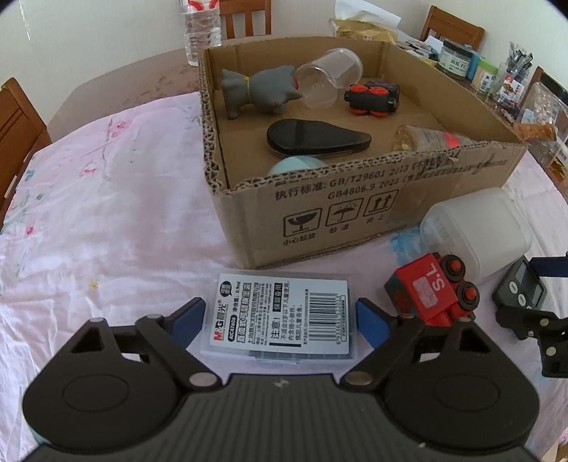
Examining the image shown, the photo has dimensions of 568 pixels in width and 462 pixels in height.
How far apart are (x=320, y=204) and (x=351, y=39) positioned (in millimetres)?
288

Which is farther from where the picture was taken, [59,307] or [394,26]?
[394,26]

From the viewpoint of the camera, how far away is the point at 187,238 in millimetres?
179

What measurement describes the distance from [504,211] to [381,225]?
108 millimetres

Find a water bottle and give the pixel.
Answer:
[202,28]

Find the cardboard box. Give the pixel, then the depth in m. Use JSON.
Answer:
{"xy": [355, 209], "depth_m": 0.139}

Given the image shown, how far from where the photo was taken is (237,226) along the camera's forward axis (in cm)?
12.2

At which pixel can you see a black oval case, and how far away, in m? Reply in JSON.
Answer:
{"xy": [315, 140], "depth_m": 0.196}

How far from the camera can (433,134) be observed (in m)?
0.160

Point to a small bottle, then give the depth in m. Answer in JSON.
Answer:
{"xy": [429, 138], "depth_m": 0.158}

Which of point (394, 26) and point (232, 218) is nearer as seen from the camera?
point (232, 218)

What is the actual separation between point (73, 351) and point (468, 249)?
201 mm

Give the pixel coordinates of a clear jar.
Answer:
(326, 78)

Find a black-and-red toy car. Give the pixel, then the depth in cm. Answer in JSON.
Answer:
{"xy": [372, 97], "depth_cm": 22.4}

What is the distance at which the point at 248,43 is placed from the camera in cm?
24.3

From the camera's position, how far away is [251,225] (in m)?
0.124

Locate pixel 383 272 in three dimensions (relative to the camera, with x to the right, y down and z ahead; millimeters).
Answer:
(69, 22, 167)

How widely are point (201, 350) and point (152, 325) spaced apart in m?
0.055

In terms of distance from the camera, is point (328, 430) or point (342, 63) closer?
point (328, 430)

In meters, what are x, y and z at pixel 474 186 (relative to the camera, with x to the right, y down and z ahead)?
(0.147, -0.040, 0.158)

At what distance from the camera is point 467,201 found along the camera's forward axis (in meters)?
0.153

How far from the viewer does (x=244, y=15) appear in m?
0.824

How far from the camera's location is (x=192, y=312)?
124 mm
